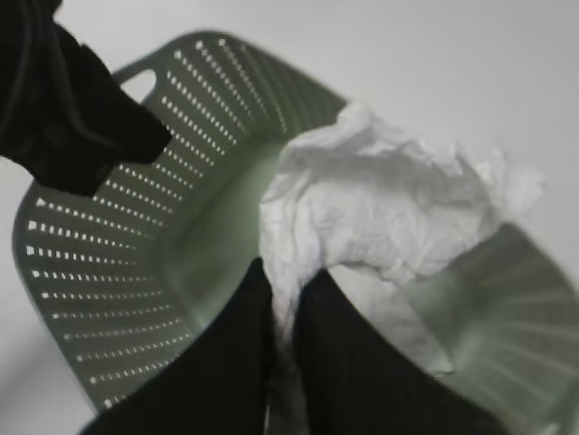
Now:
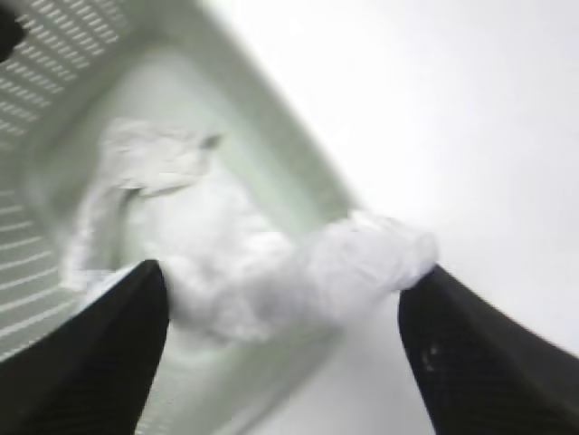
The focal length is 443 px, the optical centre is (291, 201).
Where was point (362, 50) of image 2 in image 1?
[518, 100]
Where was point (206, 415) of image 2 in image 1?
out of view
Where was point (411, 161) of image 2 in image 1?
out of view
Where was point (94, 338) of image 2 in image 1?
on the gripper
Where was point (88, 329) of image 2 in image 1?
on the gripper
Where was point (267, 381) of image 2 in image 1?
out of view
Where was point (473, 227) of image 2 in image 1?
out of view
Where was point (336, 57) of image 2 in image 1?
[488, 110]
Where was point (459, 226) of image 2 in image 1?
out of view
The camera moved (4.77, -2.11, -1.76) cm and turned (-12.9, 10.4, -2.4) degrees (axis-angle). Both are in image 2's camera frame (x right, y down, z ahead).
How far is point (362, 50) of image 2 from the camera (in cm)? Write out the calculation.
Match in image 1: (518, 100)
Lens distortion: small
Without the rotation = (518, 100) rotated by (12.9, -10.4, 2.4) degrees = (443, 8)
Parallax in x = 443 - 362 = 81 px
Pixels from centre = 443 - 291 = 152 px
Depth = (focal length · move right - pixels from centre · move ahead) / parallax = (443 · 4.77 - 152 · (-1.76)) / 81 = (2113.11 - (-267.52)) / 81 = 2380.63 / 81 = 29.4 cm
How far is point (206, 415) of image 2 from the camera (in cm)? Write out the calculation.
Match in image 1: out of view, so can't triangulate
Depth by eye ≈ 28.6 cm
